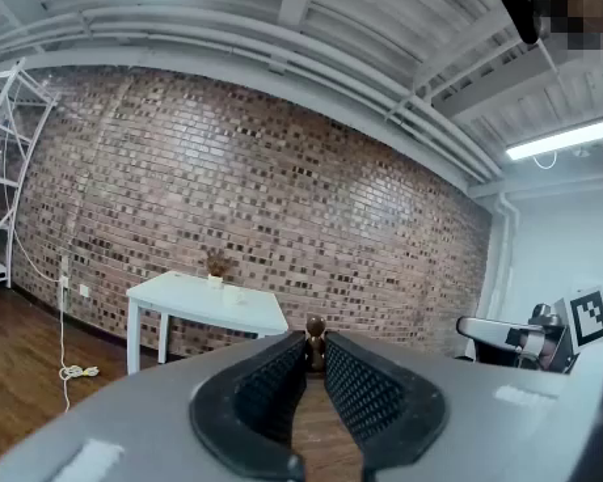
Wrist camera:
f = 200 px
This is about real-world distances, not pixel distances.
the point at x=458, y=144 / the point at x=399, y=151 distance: 0.7m.
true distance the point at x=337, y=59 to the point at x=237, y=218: 1.4m.
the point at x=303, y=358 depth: 0.1m.
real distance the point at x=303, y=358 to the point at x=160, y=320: 1.7m.
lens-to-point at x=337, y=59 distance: 1.1m.
